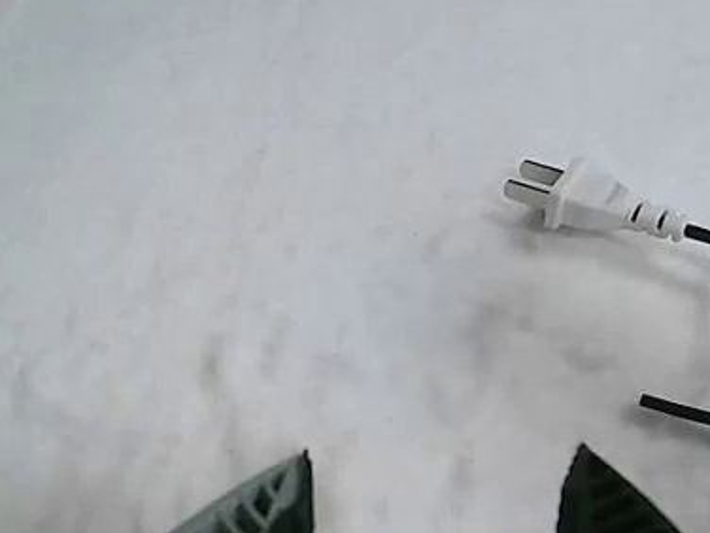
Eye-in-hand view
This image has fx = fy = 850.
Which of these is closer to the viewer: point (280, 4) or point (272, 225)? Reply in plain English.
Comparing how far point (280, 4) and point (272, 225) are from the camera, the nearer is point (272, 225).
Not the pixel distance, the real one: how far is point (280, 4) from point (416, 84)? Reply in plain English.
As the crow flies, point (280, 4) to point (416, 84) is 2.6 inches.
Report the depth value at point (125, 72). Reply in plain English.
Point (125, 72) has a depth from the camera of 12.1 inches.
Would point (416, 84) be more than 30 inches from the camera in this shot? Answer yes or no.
No.
